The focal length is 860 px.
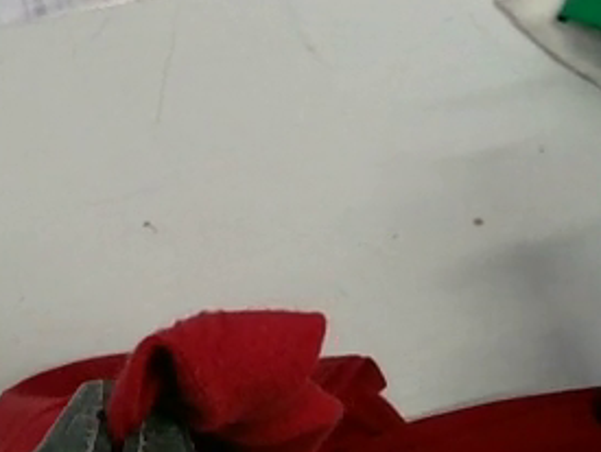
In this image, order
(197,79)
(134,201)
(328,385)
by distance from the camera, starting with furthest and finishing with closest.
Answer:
(197,79)
(134,201)
(328,385)

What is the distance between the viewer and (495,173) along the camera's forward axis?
584 millimetres

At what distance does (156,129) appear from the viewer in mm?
553

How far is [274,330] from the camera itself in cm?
13.9

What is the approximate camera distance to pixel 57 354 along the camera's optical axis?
473mm

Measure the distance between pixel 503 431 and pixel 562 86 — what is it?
252 mm

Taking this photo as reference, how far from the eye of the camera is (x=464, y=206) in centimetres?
56.9

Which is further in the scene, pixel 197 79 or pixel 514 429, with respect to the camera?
pixel 197 79

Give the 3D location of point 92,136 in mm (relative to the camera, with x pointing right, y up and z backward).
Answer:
(-132, 57, -542)

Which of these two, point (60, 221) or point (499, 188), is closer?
point (60, 221)

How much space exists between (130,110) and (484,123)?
0.234 meters

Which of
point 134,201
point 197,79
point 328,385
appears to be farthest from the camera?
point 197,79

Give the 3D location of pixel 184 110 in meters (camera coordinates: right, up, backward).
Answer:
(-0.076, 0.075, -0.564)

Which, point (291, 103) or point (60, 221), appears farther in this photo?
point (291, 103)

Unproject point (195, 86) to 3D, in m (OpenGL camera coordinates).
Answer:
(-0.070, 0.092, -0.574)

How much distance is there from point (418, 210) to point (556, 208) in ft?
0.295

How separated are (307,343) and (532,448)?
392 millimetres

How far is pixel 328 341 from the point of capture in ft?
1.671

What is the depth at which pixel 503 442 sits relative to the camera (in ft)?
1.634

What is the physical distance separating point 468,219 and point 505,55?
0.134 m

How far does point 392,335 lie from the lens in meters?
0.520

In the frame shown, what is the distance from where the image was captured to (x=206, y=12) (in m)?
0.603

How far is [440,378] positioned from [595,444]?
0.304 ft
